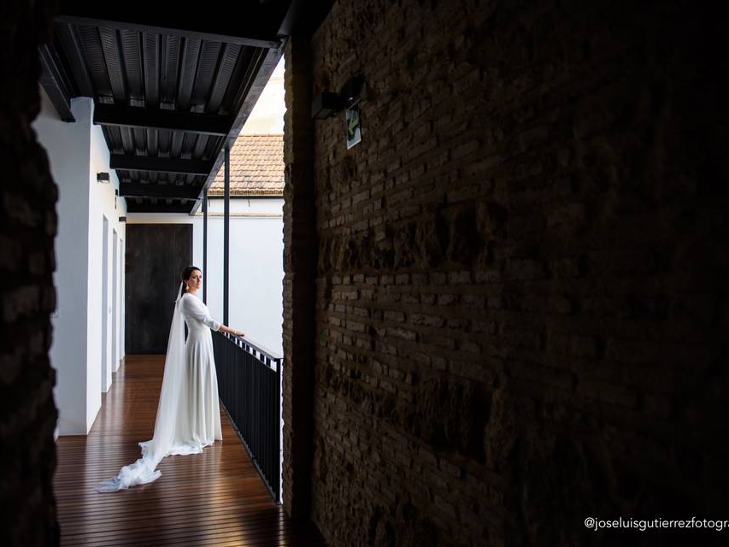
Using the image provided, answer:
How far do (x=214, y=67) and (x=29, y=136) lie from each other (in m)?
4.61

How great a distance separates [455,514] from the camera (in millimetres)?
2450

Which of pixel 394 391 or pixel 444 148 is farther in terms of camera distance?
pixel 394 391

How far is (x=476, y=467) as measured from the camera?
2.33 metres

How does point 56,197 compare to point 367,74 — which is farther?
point 367,74

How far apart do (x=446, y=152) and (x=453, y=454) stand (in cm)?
125

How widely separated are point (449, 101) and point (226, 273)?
5.90m

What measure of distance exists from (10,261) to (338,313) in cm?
279

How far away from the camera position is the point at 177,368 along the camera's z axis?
6246 millimetres

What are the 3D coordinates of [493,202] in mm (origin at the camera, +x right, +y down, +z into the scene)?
(473, -258, 2241)

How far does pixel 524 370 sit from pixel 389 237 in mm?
1293

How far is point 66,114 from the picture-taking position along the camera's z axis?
6.26 m

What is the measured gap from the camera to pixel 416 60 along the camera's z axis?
9.35 ft

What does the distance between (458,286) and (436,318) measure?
24 centimetres

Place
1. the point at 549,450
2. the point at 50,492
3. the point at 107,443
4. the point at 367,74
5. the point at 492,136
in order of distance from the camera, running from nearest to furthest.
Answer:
the point at 50,492 < the point at 549,450 < the point at 492,136 < the point at 367,74 < the point at 107,443

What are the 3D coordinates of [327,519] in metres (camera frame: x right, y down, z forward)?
(-0.24, 1.61, 4.00)

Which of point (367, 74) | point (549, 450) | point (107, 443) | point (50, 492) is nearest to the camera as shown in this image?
point (50, 492)

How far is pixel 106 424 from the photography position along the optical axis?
23.3ft

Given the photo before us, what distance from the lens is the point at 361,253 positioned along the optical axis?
3.55 meters

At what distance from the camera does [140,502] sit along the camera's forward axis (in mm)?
4611

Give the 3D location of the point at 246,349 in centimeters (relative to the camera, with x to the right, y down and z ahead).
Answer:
(-119, 77, 615)

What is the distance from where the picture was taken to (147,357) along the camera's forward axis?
1374cm

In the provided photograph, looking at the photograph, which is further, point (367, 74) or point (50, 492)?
point (367, 74)
